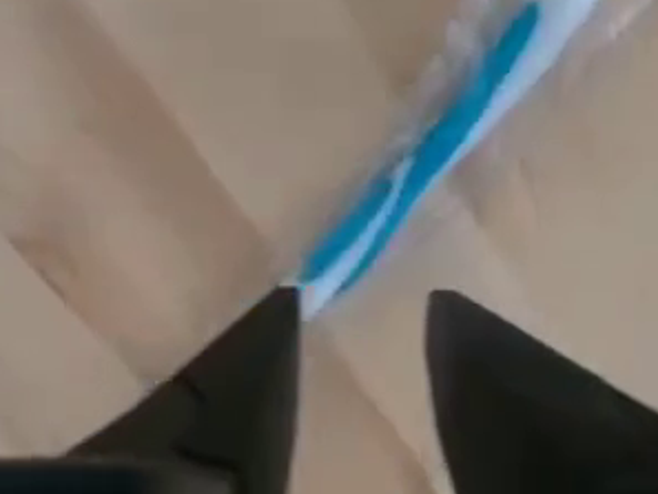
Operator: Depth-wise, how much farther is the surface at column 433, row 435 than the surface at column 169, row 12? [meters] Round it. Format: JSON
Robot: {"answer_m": 0.05}
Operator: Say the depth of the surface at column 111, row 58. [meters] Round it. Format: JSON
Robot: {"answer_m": 0.14}
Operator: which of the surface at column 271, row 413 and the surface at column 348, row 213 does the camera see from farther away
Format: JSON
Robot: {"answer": "surface at column 348, row 213"}
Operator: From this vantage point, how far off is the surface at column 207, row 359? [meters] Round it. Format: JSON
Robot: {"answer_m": 0.08}
